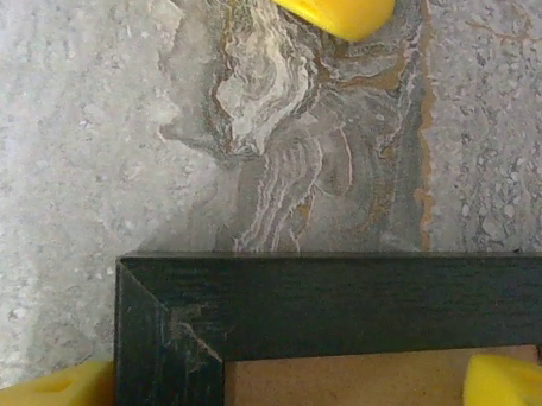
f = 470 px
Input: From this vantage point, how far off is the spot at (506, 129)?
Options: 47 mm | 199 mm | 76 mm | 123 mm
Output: 123 mm
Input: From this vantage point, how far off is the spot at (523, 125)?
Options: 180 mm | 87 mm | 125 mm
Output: 125 mm
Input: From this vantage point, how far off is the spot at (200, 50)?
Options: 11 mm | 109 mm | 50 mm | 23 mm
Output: 109 mm
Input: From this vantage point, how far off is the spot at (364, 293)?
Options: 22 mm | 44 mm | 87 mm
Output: 87 mm
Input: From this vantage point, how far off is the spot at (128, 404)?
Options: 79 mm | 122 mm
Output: 79 mm
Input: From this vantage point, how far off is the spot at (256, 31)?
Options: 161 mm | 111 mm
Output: 111 mm
